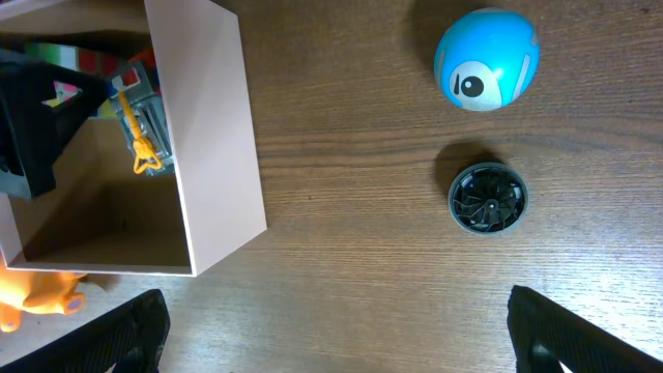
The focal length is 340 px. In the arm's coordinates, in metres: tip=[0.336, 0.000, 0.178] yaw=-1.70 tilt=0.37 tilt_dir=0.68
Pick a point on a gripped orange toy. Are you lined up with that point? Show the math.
Gripped orange toy: at (37, 293)
Spot straight below the gripper: (391, 188)
Offset right in the picture ≈ -0.345 m
Offset up in the picture ≈ -0.120 m
Picture right, in the arm's axes = (cos(yaw), sin(yaw)) = (cos(-1.70), sin(-1.70)) = (-0.129, -0.992)
Picture up, in the arm's axes = (-sin(yaw), cos(yaw)) = (0.992, -0.129)
Move = offset right · picture right + offset up · picture up = -0.345 · (-0.129, -0.992) + (-0.120) · (0.992, -0.129) = (-0.075, 0.358) m
Target = tip + move = (0.336, 0.000) + (-0.075, 0.358) = (0.261, 0.358) m
Length of the move = √((-0.075)² + 0.358²) = 0.366 m
Lined up (within 0.02 m)? 0.366 ≥ 0.02, so no
